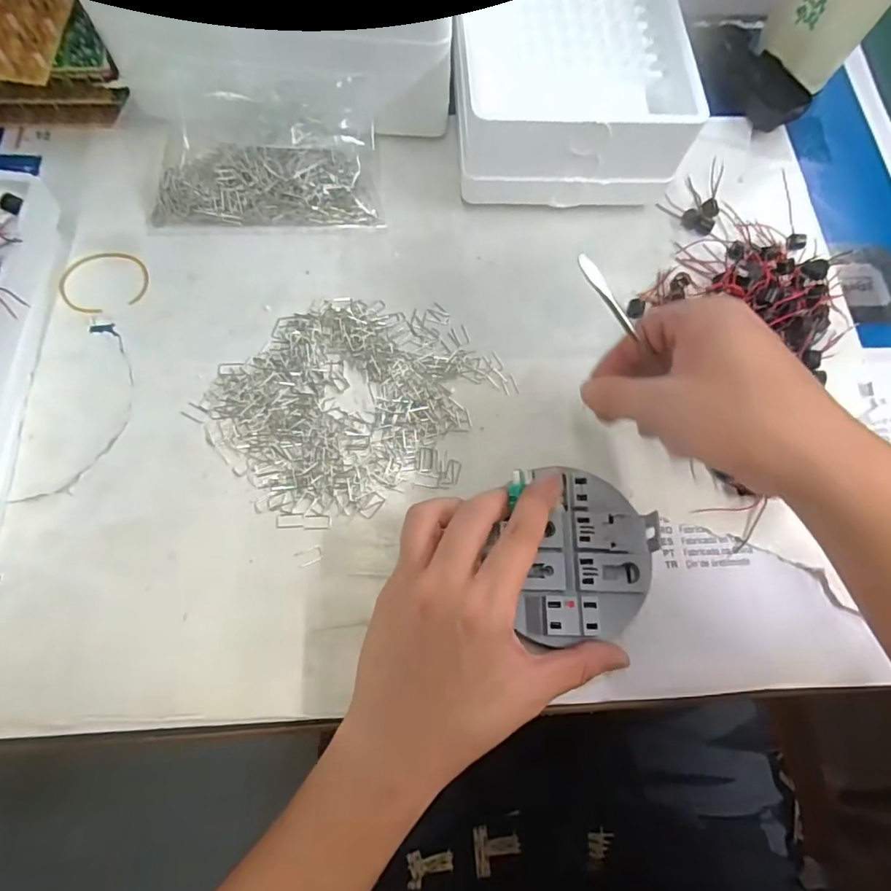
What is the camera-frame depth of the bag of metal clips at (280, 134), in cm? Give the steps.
Edges: (164, 148), (375, 148)
Actual size across the view ≈ 15.3 cm
Apparent size = 375 - 164 = 211 px
Focal length ≈ 540 px
Depth = focal length × actual size / apparent size = 540 × 15.3 / 211 = 39.2 cm
